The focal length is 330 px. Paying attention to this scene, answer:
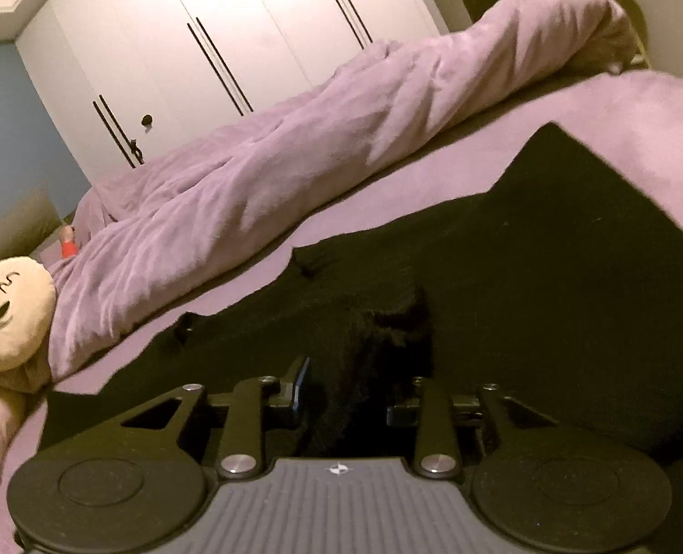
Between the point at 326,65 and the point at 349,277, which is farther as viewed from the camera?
the point at 326,65

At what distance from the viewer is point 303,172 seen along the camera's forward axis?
38.4 cm

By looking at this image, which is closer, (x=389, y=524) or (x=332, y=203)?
(x=389, y=524)

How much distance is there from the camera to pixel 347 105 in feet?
1.272

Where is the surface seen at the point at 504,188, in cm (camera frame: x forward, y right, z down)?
(18.9, 10.2, -5.6)

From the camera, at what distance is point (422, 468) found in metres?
0.055

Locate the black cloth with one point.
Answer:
[380,341]

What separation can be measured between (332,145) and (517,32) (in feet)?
1.114

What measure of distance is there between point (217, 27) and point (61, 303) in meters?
1.816

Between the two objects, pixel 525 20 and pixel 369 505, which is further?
pixel 525 20

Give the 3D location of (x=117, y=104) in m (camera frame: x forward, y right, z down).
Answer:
(1.601, -1.424, -1.112)

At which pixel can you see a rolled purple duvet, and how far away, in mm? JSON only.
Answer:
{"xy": [266, 169], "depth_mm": 386}

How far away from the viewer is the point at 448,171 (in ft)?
1.057

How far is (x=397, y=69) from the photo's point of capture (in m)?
0.397

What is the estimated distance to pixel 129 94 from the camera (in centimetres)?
158.5

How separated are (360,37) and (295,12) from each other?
1.332ft

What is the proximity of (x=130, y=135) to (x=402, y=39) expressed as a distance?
177.9 cm

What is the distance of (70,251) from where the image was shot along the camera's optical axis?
838mm

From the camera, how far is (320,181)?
390 mm
